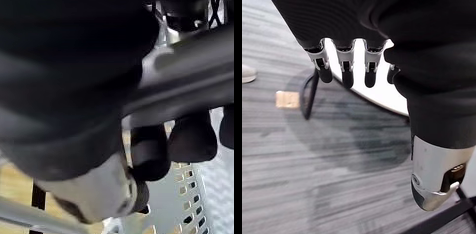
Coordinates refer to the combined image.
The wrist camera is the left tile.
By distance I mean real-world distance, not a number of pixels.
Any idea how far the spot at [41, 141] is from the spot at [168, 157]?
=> 6.8 centimeters
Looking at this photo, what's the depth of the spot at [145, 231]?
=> 23.5 centimeters
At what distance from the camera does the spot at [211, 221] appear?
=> 35.3 centimeters
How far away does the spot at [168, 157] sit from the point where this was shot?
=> 12.3 centimeters
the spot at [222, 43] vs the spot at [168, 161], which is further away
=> The spot at [168, 161]
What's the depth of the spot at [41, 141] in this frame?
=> 6.6 centimeters
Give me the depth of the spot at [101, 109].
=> 6.4 centimeters
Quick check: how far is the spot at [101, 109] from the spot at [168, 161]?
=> 6.6 centimeters
